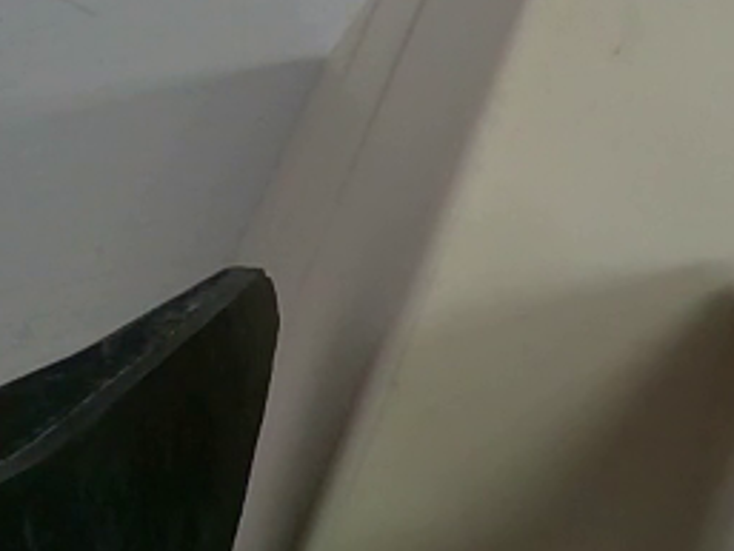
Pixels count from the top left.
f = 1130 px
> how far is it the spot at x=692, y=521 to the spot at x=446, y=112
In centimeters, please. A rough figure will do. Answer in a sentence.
Measured in 3D, the distance from the spot at x=692, y=521 to the spot at x=446, y=112 is 6 centimeters.
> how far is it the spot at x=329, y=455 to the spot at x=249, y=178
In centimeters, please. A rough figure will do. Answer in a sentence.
Measured in 3D, the distance from the spot at x=329, y=455 to the spot at x=249, y=178 is 25 centimeters.
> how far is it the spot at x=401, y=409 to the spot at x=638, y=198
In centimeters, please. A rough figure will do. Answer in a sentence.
Measured in 3D, the distance from the spot at x=401, y=409 to the spot at x=638, y=198 is 4 centimeters.
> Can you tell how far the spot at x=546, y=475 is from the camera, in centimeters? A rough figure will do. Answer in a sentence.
The camera sees the spot at x=546, y=475 at a depth of 13 centimeters.
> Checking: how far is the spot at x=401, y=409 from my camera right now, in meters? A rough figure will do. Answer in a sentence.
From where the picture was taken, the spot at x=401, y=409 is about 0.13 meters away.
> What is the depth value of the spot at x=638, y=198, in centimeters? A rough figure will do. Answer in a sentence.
Relative to the camera, the spot at x=638, y=198 sits at a depth of 14 centimeters.
